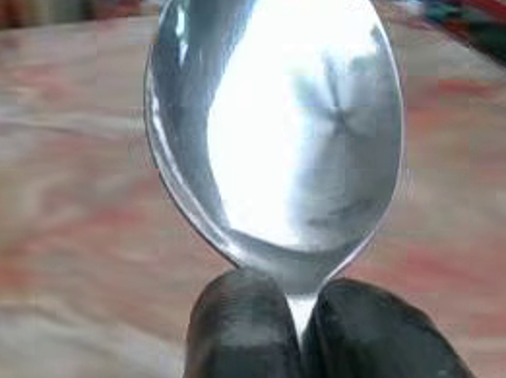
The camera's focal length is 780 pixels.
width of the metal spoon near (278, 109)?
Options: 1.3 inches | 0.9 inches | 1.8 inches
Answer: 1.8 inches
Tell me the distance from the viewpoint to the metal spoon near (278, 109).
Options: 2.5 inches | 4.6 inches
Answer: 4.6 inches
